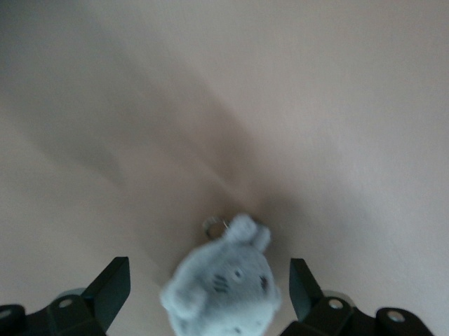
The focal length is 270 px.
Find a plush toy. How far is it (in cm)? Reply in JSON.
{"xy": [222, 292], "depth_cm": 18.6}
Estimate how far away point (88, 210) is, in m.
0.234
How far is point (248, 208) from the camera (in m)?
0.232
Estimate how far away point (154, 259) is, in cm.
25.2
